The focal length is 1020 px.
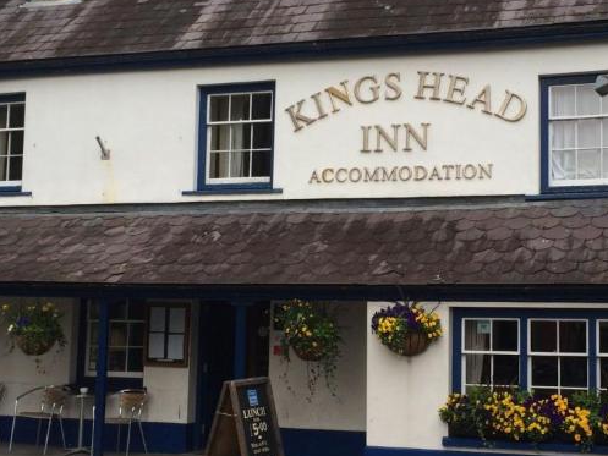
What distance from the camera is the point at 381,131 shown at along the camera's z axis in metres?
14.2

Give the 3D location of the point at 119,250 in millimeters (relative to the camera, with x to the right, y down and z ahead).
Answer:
(-2594, 309, 14587)

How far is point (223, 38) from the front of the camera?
1528 cm

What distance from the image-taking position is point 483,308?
1217cm

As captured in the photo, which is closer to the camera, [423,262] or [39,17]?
[423,262]

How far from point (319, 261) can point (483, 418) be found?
115 inches

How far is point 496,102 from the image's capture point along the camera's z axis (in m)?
13.6

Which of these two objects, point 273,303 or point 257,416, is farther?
point 273,303

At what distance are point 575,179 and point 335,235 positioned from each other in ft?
10.7

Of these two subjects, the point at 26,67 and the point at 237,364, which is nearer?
the point at 237,364

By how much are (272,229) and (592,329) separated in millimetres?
4675

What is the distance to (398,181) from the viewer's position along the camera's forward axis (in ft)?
45.8

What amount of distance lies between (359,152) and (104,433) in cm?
553

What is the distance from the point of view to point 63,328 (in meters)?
16.0

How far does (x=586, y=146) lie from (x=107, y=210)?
7.26 meters

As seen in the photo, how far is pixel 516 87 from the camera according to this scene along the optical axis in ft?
44.4

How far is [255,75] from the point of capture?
15.1 metres

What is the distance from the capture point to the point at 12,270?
47.9 ft

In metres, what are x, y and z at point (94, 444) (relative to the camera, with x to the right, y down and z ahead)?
(-2.79, 2.90, 13.92)

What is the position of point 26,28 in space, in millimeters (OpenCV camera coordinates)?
(-4615, -3327, 17313)

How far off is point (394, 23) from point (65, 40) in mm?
5573
